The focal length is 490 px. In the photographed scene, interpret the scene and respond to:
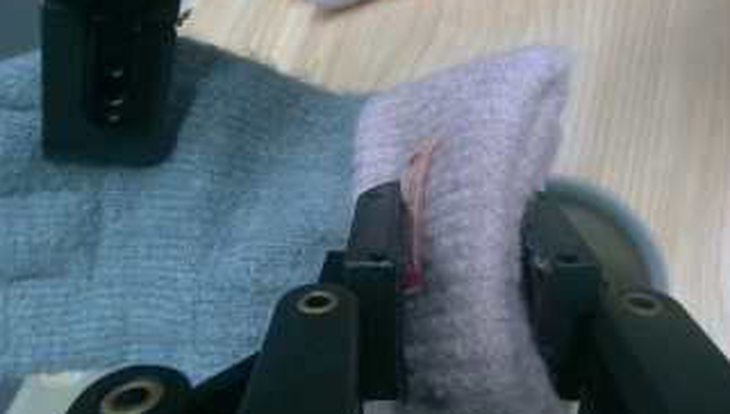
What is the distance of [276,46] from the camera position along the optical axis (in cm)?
39.5

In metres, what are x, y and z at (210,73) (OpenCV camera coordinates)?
(-0.045, -0.039, 0.149)

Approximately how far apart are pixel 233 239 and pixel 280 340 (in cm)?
7.4

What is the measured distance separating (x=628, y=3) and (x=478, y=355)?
10.60 inches

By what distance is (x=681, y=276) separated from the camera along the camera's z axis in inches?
8.02

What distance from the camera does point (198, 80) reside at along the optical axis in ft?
0.472

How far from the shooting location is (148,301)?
0.409ft

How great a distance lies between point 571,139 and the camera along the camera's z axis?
252 mm

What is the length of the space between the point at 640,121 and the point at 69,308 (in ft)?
0.821

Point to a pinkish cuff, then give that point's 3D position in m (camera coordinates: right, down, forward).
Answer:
(469,278), at (0.018, 0.012, 0.084)

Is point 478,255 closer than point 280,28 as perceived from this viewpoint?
Yes

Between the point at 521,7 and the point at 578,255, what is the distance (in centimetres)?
27.0

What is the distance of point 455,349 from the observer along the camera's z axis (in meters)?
0.082

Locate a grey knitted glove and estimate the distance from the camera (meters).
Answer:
[183,235], 0.133 meters

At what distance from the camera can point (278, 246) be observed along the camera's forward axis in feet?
0.425

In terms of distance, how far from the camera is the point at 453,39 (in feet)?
1.037

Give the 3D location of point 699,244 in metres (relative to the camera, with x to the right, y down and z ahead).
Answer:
(0.148, 0.017, 0.205)

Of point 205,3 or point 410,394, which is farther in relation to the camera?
point 205,3

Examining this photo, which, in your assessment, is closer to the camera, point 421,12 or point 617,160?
point 617,160
